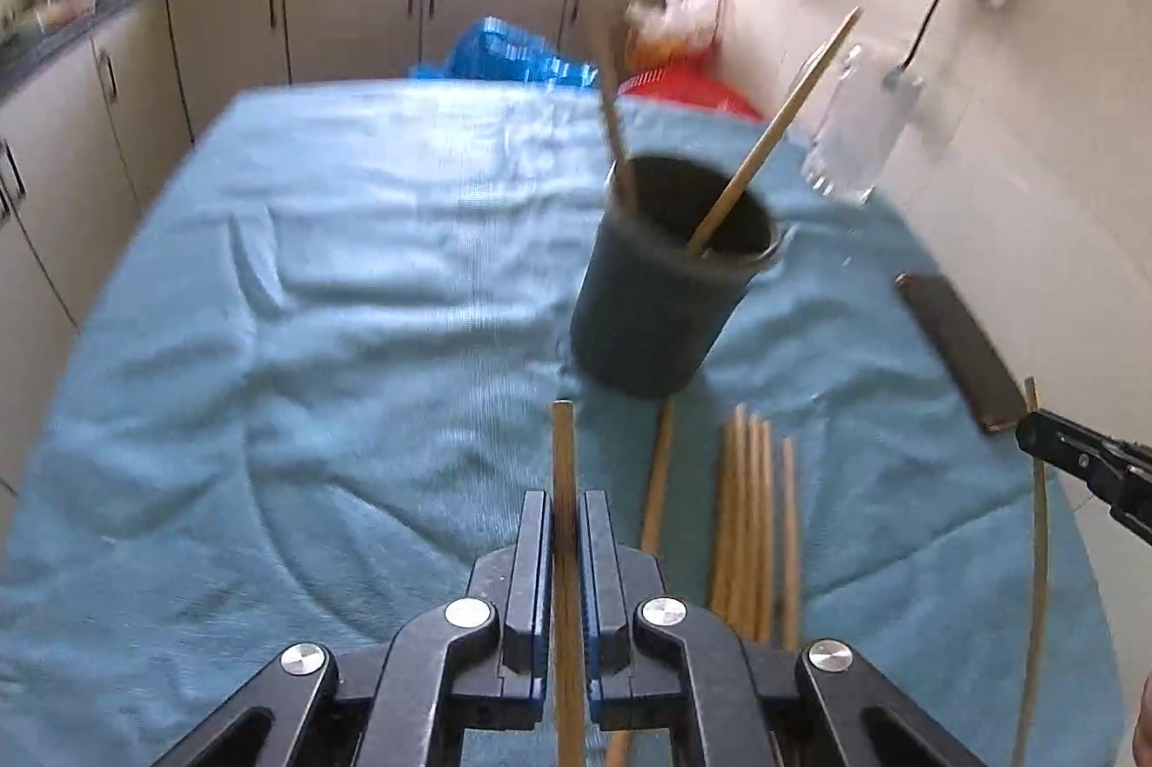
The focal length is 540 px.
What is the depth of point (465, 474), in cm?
23.8
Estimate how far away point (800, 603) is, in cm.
21.9
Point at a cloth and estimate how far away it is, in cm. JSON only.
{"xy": [297, 422], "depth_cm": 23.6}
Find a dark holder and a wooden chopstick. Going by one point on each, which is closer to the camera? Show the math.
Dark holder: pixel (654, 304), depth ≈ 24.9 cm
Wooden chopstick: pixel (567, 748), depth ≈ 10.4 cm
Depths: 10.4 < 24.9
Closer: wooden chopstick
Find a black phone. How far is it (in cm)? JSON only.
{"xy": [978, 371], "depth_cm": 34.4}
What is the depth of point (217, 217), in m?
0.317
